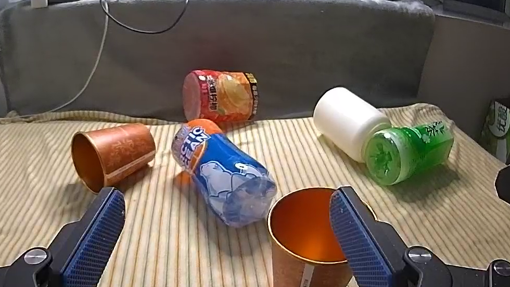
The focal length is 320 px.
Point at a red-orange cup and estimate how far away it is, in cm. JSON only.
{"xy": [107, 154], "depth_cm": 31.5}
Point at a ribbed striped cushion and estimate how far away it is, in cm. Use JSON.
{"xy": [186, 282], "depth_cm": 23.3}
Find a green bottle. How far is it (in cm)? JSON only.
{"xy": [396, 154], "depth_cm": 31.8}
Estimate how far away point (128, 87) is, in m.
0.52
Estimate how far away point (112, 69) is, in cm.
50.6
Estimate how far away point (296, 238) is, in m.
0.23
